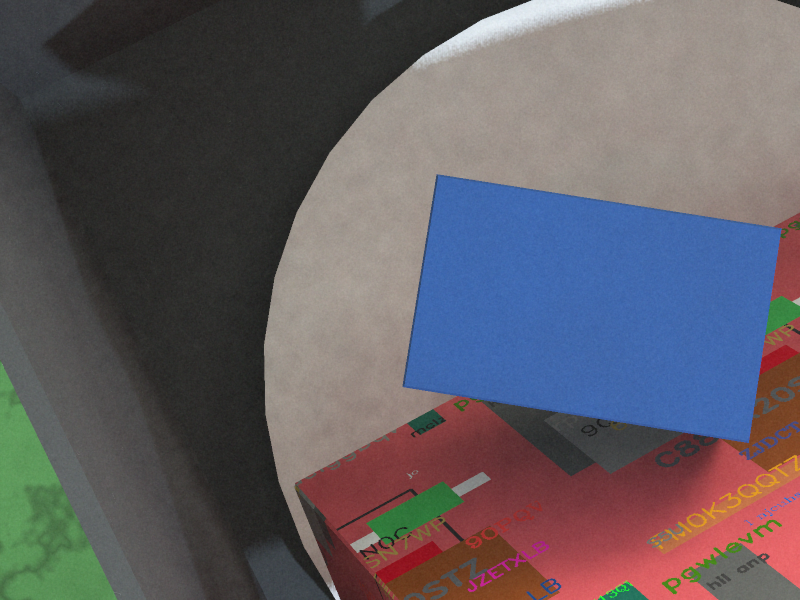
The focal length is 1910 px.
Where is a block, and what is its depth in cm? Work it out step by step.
Position in the image: (592, 308)
Opposite edges: (420, 280), (764, 335)
Apparent size = √((764 − 420)² + (335 − 280)²) = 348 px
Real size ≈ 7.9 cm
Distance = focal length × real size / apparent size = 1910 × 7.9 / 348 = 43.4 cm
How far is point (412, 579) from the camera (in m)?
0.468
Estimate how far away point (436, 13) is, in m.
0.625
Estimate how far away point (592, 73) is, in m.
0.611
